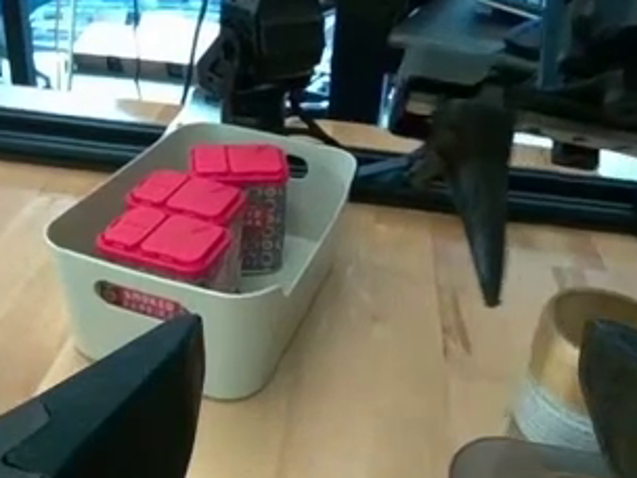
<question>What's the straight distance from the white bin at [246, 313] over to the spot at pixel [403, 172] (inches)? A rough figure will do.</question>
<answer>About 11 inches, straight-line.</answer>
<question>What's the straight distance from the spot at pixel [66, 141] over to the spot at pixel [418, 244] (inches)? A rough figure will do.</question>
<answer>About 13 inches, straight-line.</answer>
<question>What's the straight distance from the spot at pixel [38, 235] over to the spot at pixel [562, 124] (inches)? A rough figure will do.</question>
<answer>About 15 inches, straight-line.</answer>
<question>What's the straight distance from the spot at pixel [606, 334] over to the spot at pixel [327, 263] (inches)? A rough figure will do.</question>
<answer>About 15 inches, straight-line.</answer>
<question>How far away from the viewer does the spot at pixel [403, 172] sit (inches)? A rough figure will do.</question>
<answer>Around 24 inches.</answer>
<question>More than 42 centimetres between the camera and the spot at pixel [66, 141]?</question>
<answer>Yes.</answer>
